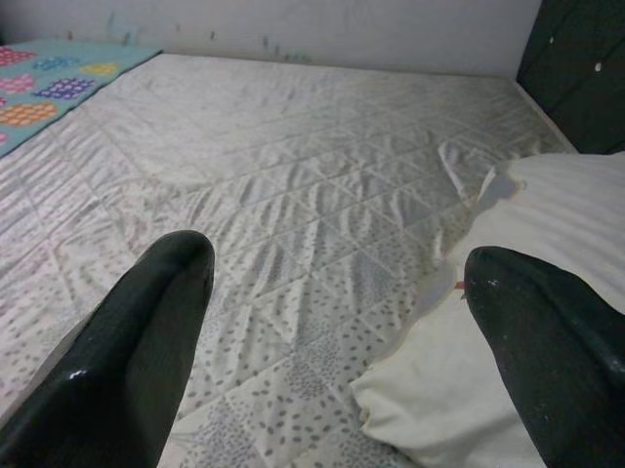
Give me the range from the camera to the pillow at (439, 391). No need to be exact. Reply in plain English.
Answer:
The pillow at (439, 391) sits 35 cm from the camera.
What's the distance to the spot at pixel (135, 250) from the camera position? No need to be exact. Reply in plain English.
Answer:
The z-distance from the camera to the spot at pixel (135, 250) is 60 cm.
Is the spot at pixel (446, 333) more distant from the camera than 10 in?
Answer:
yep
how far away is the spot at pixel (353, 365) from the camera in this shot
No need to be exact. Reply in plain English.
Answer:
The spot at pixel (353, 365) appears at a camera distance of 47 cm.
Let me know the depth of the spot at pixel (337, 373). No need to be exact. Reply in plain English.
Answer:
Measured from the camera, the spot at pixel (337, 373) is 46 cm away.
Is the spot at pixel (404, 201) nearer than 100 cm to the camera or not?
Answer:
yep
